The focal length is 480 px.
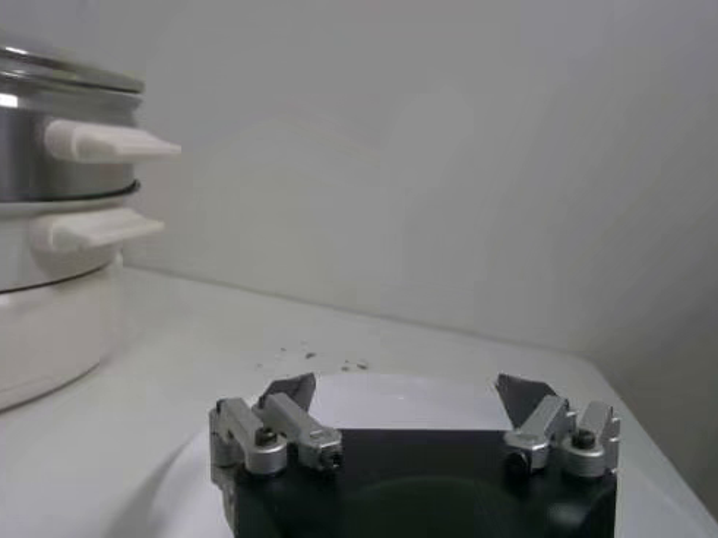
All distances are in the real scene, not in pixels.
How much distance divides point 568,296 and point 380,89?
0.35 metres

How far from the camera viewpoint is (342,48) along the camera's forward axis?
1.868ft

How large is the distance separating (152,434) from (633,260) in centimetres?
55.0

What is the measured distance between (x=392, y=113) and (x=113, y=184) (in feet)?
1.08

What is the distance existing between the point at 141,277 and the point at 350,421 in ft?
1.32

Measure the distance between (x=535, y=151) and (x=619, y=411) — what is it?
0.998 ft

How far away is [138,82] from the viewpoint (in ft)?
1.21

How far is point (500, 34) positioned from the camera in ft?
1.76

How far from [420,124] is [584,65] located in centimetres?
19.6

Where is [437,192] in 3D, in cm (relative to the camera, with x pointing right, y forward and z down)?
(9.9, 58.9, -9.5)

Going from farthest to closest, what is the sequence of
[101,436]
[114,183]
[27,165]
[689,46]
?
[689,46] > [114,183] > [101,436] > [27,165]

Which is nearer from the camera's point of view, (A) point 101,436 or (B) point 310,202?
(A) point 101,436

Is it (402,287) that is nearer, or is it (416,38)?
(416,38)

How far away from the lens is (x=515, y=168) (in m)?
0.57

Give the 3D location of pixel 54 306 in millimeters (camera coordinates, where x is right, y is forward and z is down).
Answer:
(-210, 342, 26)

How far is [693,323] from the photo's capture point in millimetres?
578

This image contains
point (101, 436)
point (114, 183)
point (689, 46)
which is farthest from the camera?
point (689, 46)

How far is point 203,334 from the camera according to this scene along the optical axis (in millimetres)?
507

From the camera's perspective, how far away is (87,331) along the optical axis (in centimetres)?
37.5

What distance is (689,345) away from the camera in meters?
0.58

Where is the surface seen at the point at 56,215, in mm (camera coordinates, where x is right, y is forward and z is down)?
(-195, 319, -34)

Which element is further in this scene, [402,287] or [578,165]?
[402,287]

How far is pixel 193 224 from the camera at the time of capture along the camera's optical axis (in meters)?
0.65
